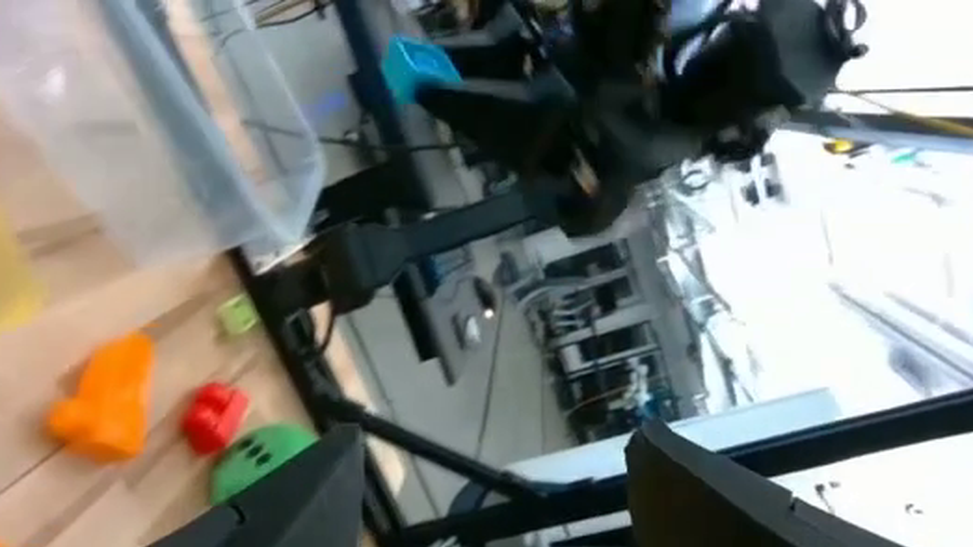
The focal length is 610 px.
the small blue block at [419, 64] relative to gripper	21 millimetres to the left / 84 millimetres up / 253 millimetres forward
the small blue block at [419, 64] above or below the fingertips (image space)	above
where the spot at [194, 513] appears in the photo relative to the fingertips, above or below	below
